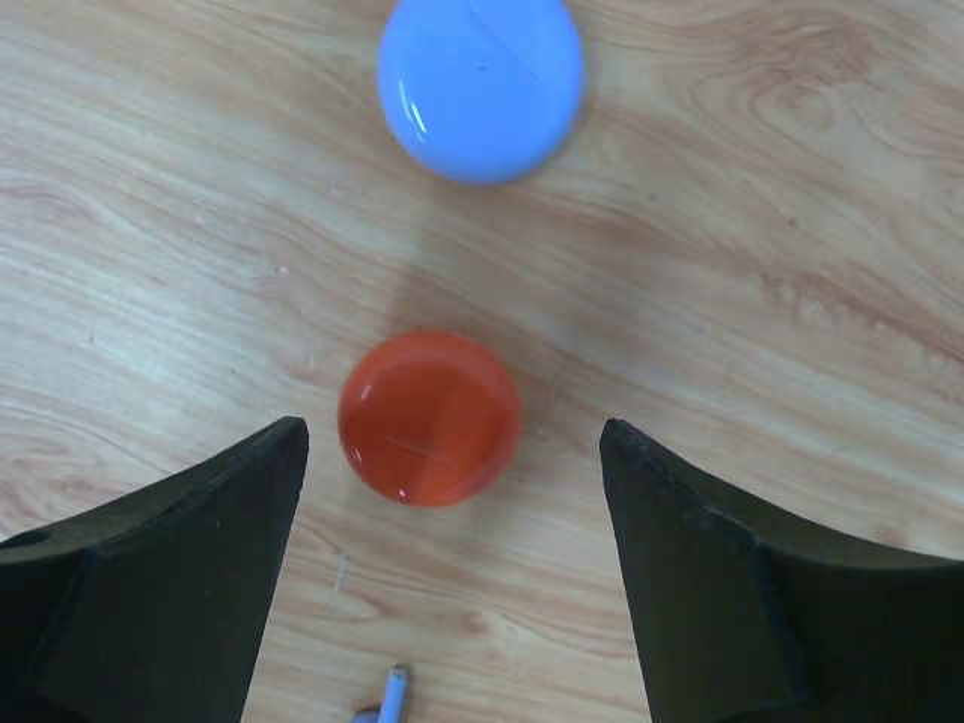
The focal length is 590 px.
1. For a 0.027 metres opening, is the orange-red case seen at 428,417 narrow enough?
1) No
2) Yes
1) No
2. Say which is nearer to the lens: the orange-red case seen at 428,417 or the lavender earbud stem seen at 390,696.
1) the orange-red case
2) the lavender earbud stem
1) the orange-red case
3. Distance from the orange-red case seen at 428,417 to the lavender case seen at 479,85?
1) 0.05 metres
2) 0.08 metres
2) 0.08 metres
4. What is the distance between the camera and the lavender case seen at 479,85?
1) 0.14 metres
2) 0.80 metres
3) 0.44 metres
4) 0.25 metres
1) 0.14 metres
